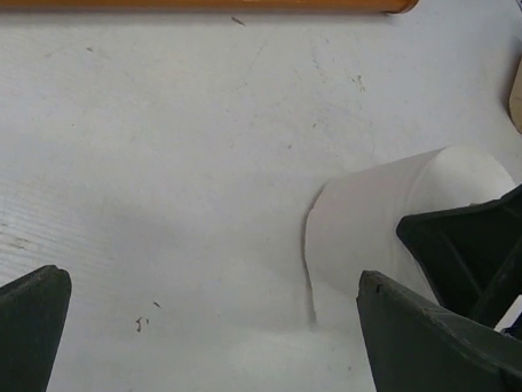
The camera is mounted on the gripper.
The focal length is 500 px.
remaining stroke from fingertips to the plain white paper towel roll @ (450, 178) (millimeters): 131
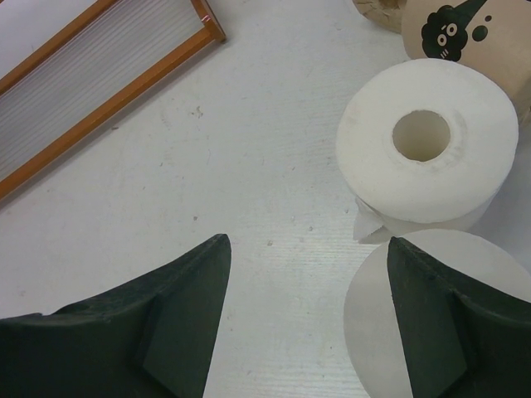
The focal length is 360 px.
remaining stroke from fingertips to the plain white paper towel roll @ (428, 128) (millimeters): 103
